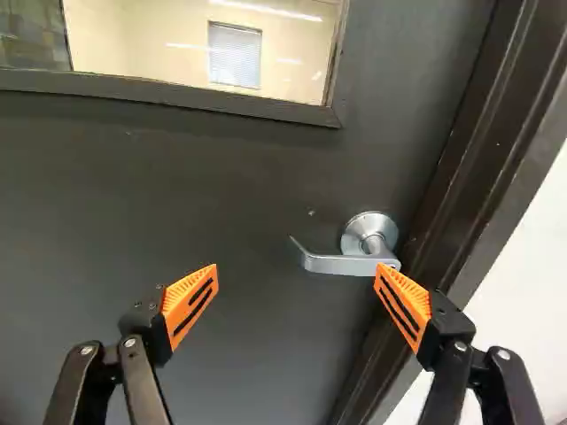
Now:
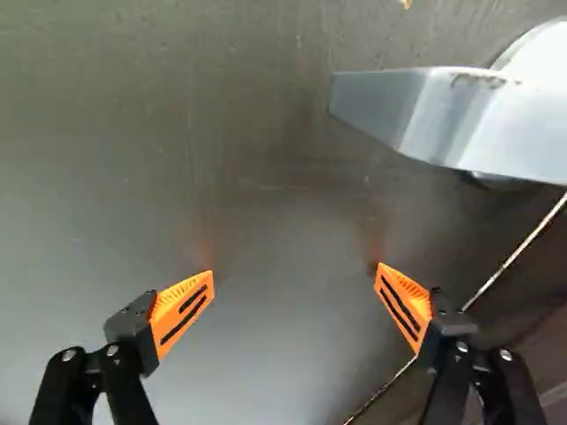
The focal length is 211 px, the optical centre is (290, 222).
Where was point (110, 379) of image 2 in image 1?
on the gripper
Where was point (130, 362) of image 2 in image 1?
on the gripper
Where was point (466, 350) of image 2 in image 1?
on the gripper
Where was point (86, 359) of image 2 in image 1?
on the gripper
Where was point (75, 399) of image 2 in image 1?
on the gripper
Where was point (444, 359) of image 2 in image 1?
on the gripper
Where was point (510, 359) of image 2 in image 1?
on the gripper
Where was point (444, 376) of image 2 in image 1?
on the gripper
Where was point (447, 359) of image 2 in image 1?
on the gripper
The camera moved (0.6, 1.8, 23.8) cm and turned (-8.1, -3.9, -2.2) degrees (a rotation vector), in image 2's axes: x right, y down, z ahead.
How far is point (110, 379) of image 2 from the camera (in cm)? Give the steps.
In image 1: it moves with the camera, so can't triangulate
Depth by eye ≈ 8.9 cm
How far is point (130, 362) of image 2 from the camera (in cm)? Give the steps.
In image 1: it moves with the camera, so can't triangulate
Depth by eye ≈ 9.7 cm
